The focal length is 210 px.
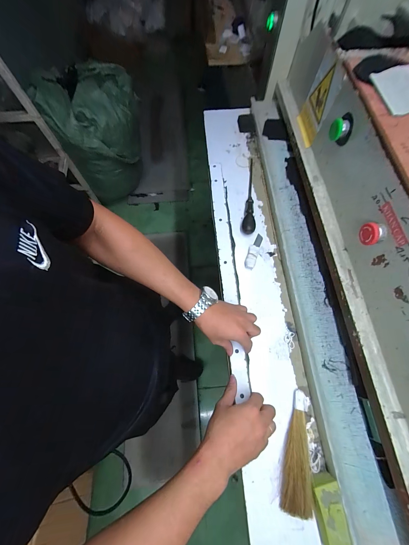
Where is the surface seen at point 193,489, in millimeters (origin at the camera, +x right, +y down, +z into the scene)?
(-14, 287, 283)

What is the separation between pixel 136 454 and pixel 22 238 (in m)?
1.474

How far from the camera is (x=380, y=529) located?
35.2 centimetres

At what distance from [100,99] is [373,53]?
4.053 ft

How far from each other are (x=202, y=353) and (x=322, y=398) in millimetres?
1076

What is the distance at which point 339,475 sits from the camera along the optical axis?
0.377 m

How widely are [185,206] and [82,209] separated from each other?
1719 mm

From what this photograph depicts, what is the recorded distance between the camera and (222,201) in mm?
611

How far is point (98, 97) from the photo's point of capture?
114.1cm

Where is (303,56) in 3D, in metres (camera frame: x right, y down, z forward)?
(0.279, -0.609, 0.604)

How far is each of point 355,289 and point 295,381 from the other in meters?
0.230

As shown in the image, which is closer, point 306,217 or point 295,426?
point 295,426

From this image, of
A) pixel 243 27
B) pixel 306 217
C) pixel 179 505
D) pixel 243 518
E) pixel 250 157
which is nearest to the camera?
pixel 179 505

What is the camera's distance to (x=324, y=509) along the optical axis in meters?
0.361

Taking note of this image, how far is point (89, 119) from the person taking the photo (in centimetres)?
111.5

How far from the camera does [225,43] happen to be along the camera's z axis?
3.192 feet

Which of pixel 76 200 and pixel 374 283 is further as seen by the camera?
pixel 374 283

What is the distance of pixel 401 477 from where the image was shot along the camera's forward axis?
0.335m

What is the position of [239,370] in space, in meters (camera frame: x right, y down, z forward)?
(0.073, 0.206, 0.451)

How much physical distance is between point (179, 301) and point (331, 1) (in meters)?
0.856

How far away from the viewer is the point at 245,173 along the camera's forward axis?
0.667 meters

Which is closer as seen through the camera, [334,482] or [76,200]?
[76,200]

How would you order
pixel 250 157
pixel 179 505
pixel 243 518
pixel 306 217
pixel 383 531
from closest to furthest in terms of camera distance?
pixel 179 505 < pixel 383 531 < pixel 306 217 < pixel 250 157 < pixel 243 518
